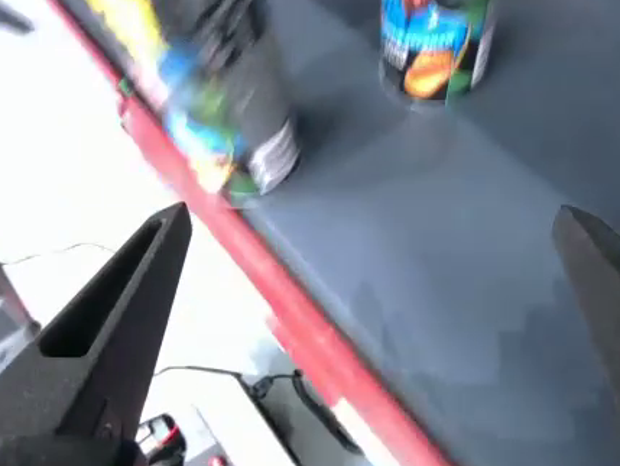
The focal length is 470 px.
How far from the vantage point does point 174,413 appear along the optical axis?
1028 millimetres

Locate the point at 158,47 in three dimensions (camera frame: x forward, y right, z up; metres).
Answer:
(0.161, -0.050, 0.062)

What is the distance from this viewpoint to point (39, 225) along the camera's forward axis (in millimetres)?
1383

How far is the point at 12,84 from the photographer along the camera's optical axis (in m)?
1.576

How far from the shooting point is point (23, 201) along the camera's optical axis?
1420 millimetres

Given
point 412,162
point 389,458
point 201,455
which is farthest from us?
point 201,455

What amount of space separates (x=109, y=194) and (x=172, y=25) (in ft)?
4.336

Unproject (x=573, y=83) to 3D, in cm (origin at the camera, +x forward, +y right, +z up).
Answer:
(28.6, 16.1, 9.2)

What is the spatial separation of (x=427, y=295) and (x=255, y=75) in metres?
0.135

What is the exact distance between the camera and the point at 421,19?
23.9 cm

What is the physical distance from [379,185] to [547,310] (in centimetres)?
11.0

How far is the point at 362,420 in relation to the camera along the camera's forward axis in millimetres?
237

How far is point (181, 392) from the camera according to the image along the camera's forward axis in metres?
1.047

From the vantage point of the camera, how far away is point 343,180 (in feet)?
0.910

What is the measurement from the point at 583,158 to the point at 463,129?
0.069 metres

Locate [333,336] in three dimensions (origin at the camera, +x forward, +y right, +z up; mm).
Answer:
(243, 11, -53)

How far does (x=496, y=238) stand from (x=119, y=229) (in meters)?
1.244

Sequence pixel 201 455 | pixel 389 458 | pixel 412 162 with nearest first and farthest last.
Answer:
1. pixel 389 458
2. pixel 412 162
3. pixel 201 455

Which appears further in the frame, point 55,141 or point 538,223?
point 55,141

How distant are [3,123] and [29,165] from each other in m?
0.199

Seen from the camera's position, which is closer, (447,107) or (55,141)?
(447,107)

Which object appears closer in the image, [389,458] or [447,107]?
[389,458]

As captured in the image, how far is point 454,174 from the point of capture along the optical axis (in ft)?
0.886
